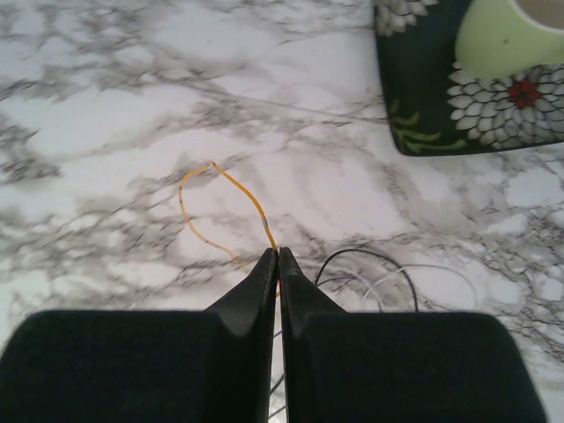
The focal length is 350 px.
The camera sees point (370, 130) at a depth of 34.8 cm.
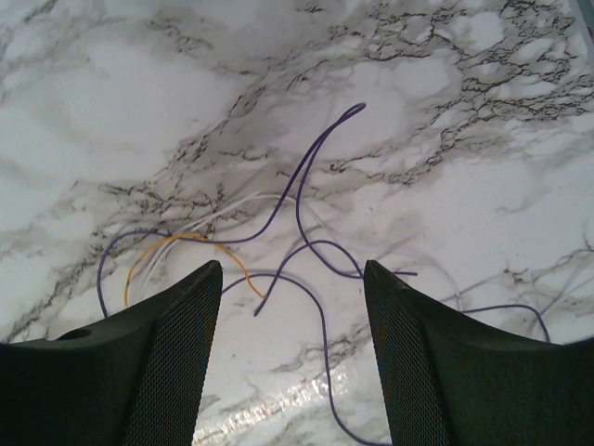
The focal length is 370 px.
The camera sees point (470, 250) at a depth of 22.8 cm.
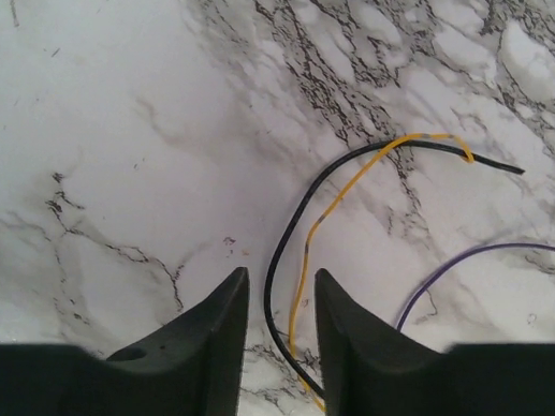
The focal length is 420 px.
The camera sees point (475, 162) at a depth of 18.0 cm.
